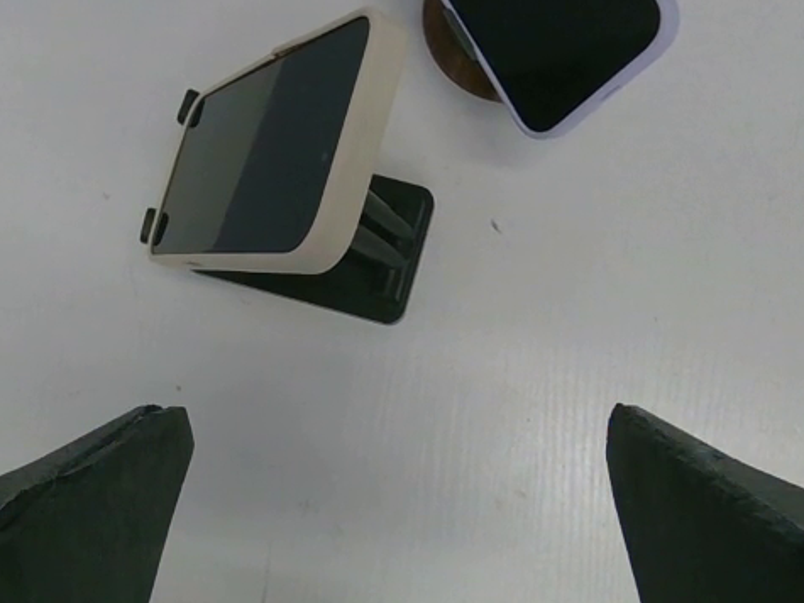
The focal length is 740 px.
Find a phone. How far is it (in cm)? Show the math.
Position in the image: (266, 188)
Endpoints: (238, 270), (318, 30)
Size in the image = √((318 − 238)² + (270 − 30)²) = 253 px
Real size ≈ 7.8 cm
Distance = focal length × real size / size in the image = 740 × 7.8 / 253 = 22.8 cm
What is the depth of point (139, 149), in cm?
38.7
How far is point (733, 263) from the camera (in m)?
0.355
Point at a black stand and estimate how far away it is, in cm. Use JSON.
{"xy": [361, 290], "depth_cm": 35.0}
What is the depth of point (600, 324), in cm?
35.7
